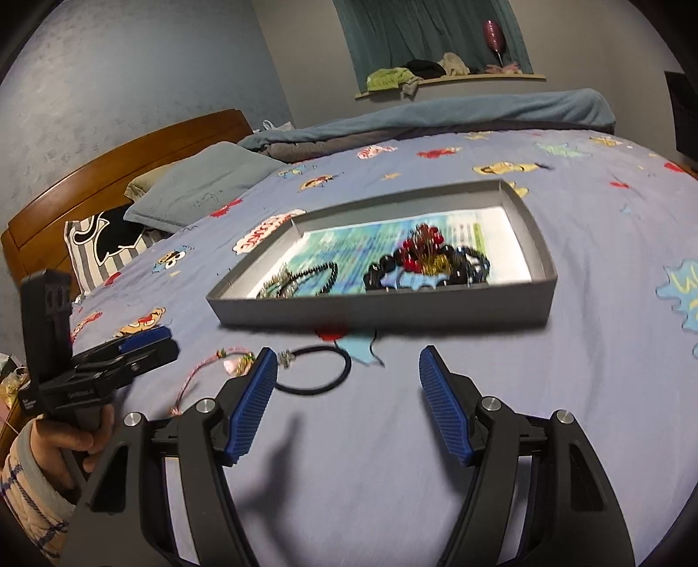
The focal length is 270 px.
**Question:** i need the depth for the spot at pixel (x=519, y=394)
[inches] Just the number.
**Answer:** 4.1

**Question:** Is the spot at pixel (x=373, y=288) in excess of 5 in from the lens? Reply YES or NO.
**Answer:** YES

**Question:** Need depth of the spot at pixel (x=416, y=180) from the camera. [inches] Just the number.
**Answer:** 18.0

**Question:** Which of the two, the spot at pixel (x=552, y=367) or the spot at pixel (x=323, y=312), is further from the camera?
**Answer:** spot at pixel (x=323, y=312)

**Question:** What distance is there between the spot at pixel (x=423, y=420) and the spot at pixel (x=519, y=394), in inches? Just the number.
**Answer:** 2.0

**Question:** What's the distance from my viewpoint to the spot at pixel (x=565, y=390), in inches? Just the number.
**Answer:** 3.6

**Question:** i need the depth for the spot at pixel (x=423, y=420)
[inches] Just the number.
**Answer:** 4.5

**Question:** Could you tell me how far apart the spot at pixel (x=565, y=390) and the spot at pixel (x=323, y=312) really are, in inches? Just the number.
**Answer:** 6.3

